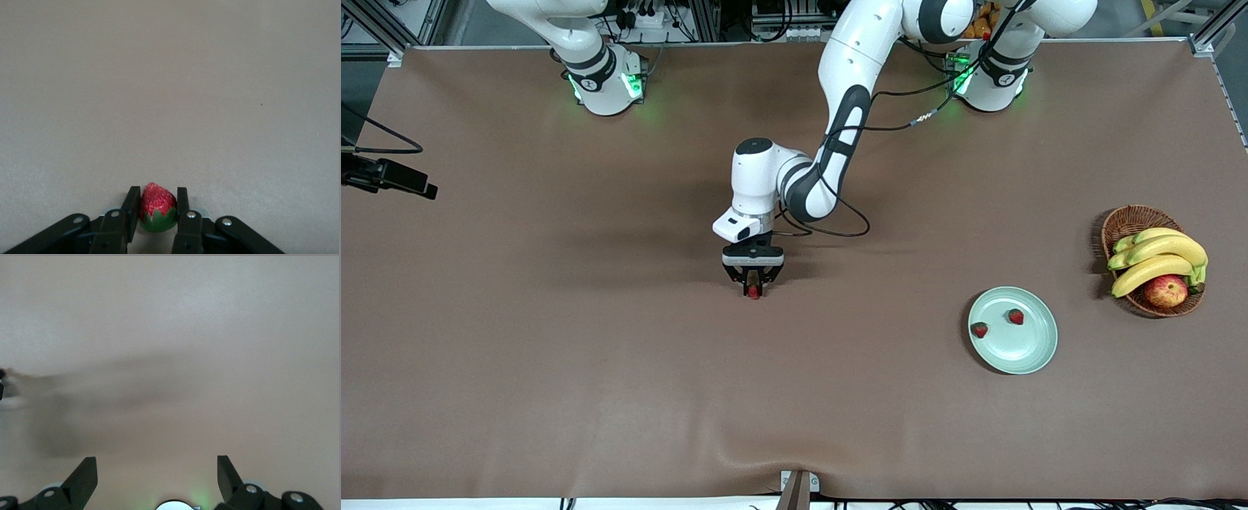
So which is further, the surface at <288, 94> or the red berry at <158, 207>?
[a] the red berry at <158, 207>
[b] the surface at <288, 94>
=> b
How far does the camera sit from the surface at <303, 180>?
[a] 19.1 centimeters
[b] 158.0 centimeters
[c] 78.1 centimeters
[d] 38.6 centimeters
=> a
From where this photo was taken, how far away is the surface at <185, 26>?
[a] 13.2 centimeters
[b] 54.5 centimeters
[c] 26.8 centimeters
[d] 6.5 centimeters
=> c
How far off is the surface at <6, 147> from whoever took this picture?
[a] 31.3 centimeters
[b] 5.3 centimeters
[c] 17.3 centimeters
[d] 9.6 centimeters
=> c
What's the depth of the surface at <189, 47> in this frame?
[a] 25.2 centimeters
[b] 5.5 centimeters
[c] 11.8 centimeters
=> a
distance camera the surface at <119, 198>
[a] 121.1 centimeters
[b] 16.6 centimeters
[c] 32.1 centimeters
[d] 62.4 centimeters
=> b
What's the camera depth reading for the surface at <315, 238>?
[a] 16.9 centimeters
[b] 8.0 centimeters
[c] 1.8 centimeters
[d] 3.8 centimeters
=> a
